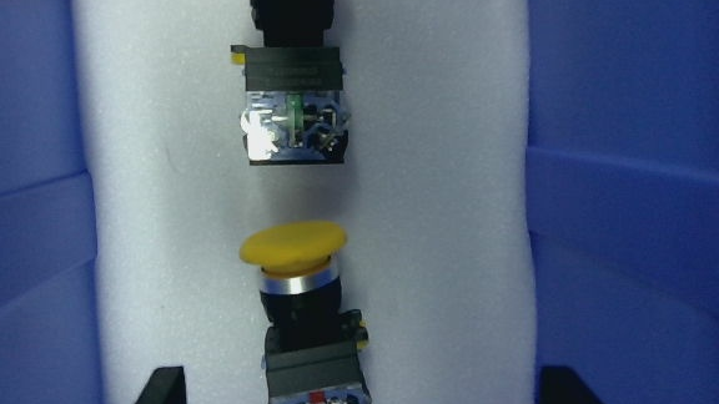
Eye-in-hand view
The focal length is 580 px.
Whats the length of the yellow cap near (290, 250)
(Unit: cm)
3.8
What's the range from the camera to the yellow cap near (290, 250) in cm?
19.8
